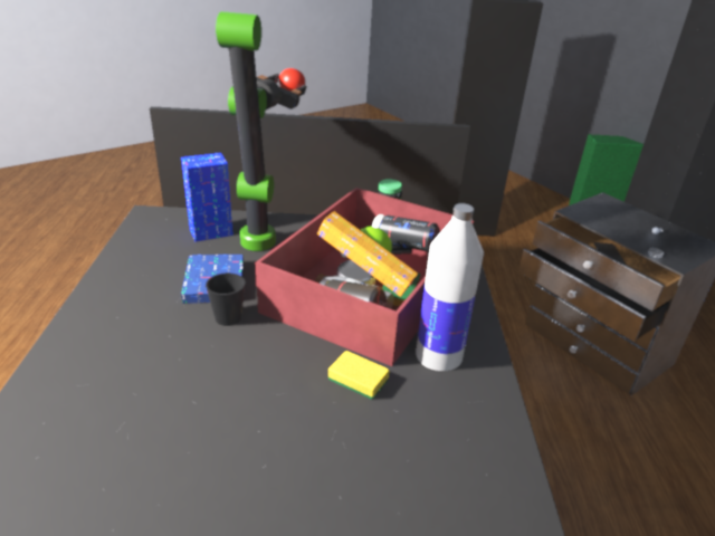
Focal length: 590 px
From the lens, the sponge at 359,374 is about 101.2 centimeters away.
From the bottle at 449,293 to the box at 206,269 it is 55.7 centimeters.
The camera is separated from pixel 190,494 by 83.0 centimeters.
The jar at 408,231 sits 123.2 centimeters from the camera.
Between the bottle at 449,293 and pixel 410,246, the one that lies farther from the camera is pixel 410,246.
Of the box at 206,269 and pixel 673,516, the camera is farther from pixel 673,516.
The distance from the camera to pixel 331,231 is 112.9 centimeters.
